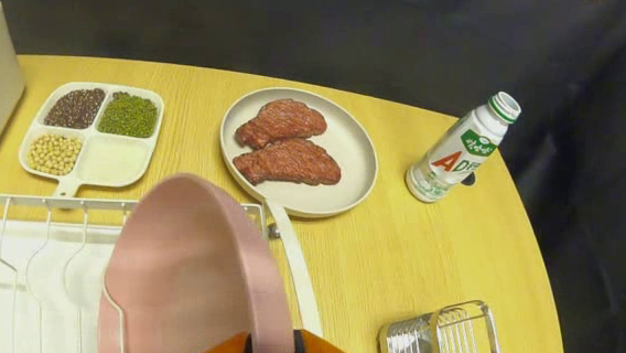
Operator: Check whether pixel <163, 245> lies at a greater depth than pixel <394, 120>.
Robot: No
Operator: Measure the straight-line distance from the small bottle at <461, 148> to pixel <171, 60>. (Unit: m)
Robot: 0.469 metres
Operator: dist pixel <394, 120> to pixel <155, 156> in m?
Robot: 0.396 metres
